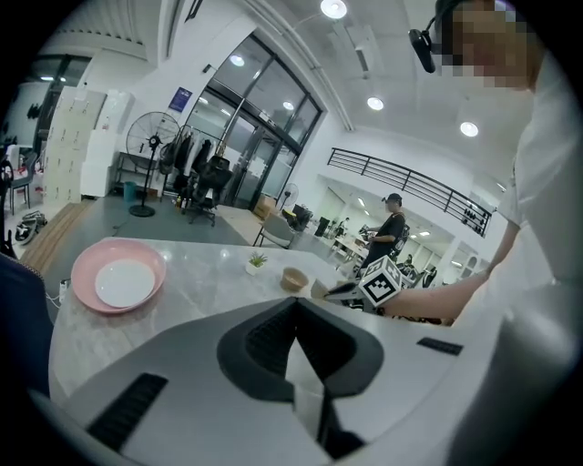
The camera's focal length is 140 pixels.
What distance separates the spot at 209,268 from the camera, in feet? Answer in JSON.
=> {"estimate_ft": 1.4}
Quick one: the spot at 319,198 nearer the lens than the spot at 328,116? Answer in JSON.
=> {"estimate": false}
Which of these two is further from the camera: the spot at 281,115, the spot at 199,264? Answer in JSON.
=> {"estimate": "spot at 281,115"}
In the actual world, the spot at 319,198 is how far from the spot at 328,116, in feet? Answer in JSON.
=> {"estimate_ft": 11.1}
what's the real distance the spot at 281,115 to the spot at 282,219
I need it in feet. Answer in JSON.
=> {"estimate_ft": 12.7}
